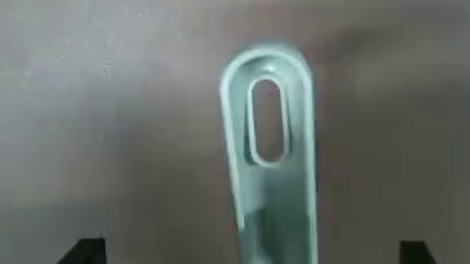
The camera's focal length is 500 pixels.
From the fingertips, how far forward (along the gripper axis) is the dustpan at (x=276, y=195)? Approximately 37 mm.
